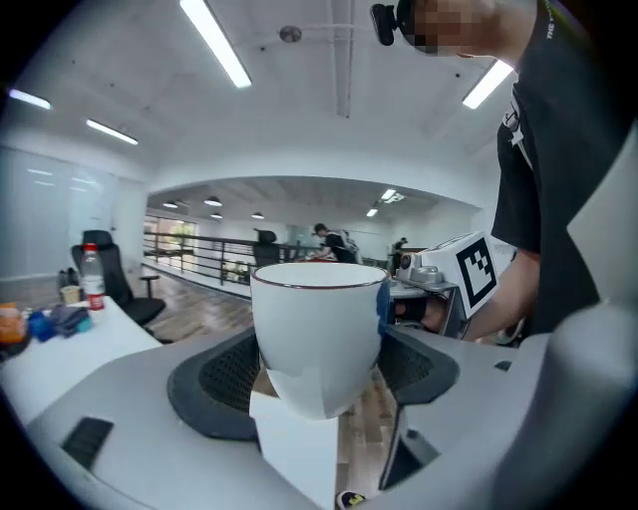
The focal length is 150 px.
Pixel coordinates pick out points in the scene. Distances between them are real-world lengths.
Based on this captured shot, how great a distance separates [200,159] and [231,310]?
10.822ft

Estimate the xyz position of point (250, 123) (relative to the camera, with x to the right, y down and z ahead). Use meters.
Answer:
(-1.417, -2.681, 2.317)

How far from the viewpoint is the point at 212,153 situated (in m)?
2.468

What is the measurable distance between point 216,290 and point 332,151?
3282 mm

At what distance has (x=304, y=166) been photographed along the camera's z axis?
230.2cm

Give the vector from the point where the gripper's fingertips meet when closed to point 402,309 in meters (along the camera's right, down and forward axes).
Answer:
(0.070, -0.001, 0.019)

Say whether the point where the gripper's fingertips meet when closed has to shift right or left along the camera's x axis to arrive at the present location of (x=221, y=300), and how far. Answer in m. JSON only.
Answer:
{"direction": "left", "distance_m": 1.692}

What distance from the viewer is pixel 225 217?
4.422 m

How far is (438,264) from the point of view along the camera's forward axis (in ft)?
0.435

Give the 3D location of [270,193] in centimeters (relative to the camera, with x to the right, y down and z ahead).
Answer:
(-153.7, -188.1, 434.1)

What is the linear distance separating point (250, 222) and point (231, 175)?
2.087m

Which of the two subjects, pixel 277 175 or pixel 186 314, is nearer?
pixel 186 314

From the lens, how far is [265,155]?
92.79 inches

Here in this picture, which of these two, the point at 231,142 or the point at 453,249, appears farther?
the point at 231,142

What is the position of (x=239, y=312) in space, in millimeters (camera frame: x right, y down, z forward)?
(-1184, 852, 1979)

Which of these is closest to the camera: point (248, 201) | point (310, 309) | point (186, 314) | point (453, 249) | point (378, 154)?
point (310, 309)

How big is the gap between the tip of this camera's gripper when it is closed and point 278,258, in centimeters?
175.9

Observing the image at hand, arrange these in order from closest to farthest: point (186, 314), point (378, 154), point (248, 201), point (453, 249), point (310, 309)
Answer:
point (310, 309), point (453, 249), point (186, 314), point (378, 154), point (248, 201)

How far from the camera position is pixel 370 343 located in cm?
6.1

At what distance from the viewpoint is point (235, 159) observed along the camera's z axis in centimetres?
242.3

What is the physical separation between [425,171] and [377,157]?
2.859 feet

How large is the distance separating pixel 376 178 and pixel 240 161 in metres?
2.491

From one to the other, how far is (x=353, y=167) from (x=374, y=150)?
503 millimetres

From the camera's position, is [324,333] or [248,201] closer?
[324,333]

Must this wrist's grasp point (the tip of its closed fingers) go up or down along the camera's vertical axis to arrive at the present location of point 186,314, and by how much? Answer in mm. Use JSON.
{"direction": "down", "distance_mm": 748}

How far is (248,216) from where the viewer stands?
14.422ft

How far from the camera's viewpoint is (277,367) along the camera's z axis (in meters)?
0.063
